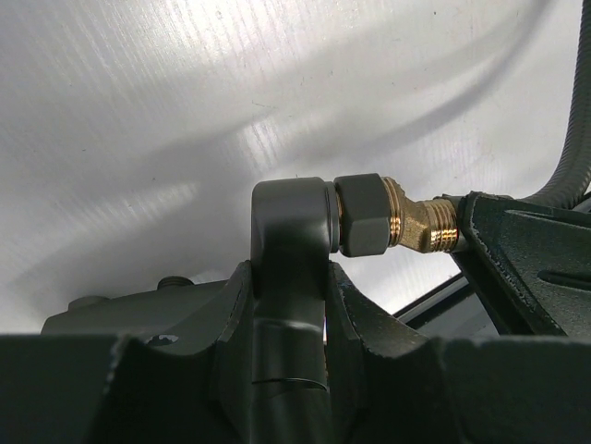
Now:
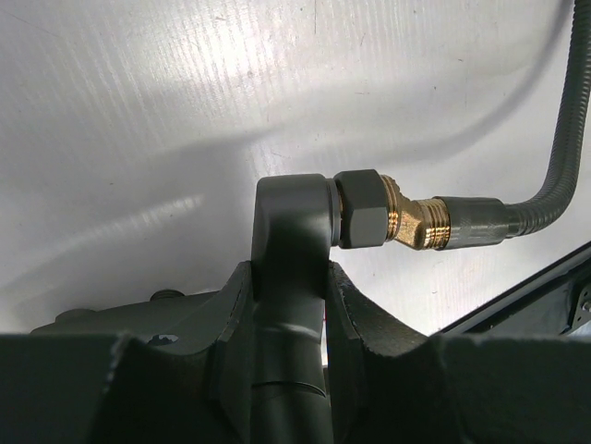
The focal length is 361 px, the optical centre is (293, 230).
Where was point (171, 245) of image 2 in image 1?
[173, 233]
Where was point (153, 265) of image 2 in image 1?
[158, 254]
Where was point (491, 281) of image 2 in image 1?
hidden
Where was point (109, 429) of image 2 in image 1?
on the gripper
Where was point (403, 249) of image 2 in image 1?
hidden
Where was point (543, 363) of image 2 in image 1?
on the gripper
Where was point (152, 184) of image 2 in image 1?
[147, 175]
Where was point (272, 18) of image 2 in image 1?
out of view
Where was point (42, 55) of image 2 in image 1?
out of view
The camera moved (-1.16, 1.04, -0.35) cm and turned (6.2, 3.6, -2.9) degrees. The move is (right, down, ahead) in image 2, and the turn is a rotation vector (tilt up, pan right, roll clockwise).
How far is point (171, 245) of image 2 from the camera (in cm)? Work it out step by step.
Match in image 1: (173, 233)
Lens distortion: small
With the camera's turn undone = (173, 233) rotated by (-6.2, -3.6, 2.9) degrees = (145, 266)
Disparity in x = 145 - 171 = -26 px
Pixels from centre = 145 - 293 = -148 px
Depth = (focal length × move right - pixels from centre × move ahead) / disparity = (361 × (-1.16) - (-148) × (-0.35)) / (-26) = (-418.76 - 51.8) / (-26) = -470.56 / (-26) = 18.1 cm
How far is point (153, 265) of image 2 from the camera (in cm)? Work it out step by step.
Match in image 1: (158, 254)
Lens distortion: small
With the camera's turn undone = (158, 254) rotated by (-6.2, -3.6, 2.9) degrees = (128, 287)
Disparity in x = 128 - 153 = -25 px
Pixels from centre = 128 - 293 = -165 px
Depth = (focal length × move right - pixels from centre × move ahead) / disparity = (361 × (-1.16) - (-165) × (-0.35)) / (-25) = (-418.76 - 57.75) / (-25) = -476.51 / (-25) = 19.1 cm
